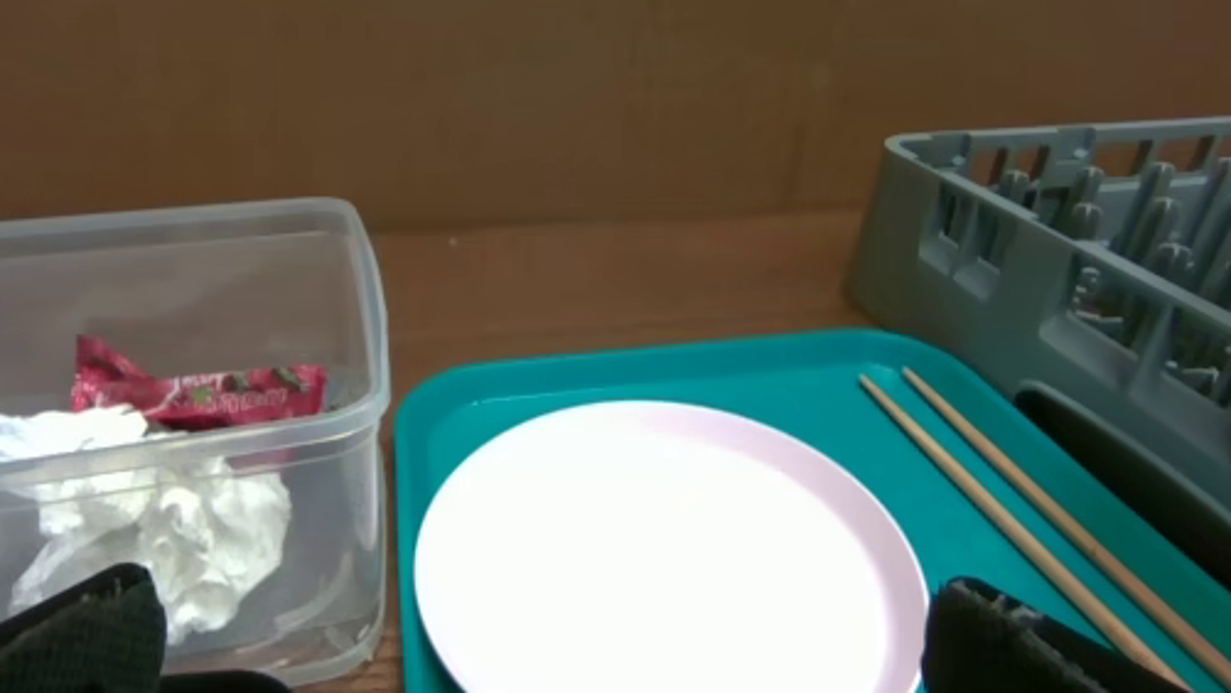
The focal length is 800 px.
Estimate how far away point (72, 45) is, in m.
0.518
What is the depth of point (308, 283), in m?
0.383
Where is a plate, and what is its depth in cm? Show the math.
Pixel: (669, 583)
Edge pixels: (416, 583), (925, 583)
Apparent size = 925 − 416 = 509 px
Real size ≈ 18.2 cm
Depth = focal length × real size ÷ apparent size = 800 × 18.2 ÷ 509 = 28.6 cm
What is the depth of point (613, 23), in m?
0.561
